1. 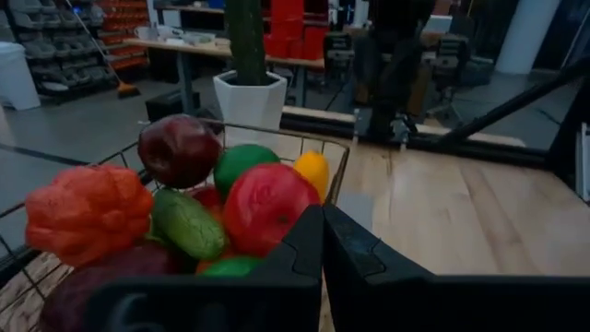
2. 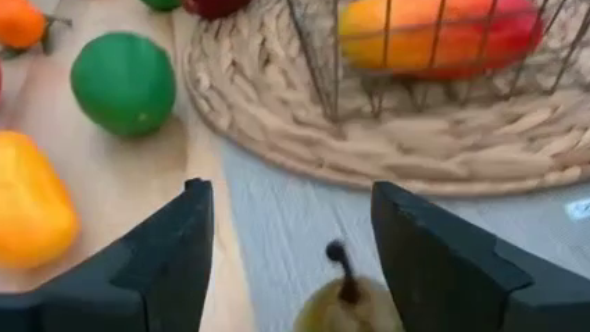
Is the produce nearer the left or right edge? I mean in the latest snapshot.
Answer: left
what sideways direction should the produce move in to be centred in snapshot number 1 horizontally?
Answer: right
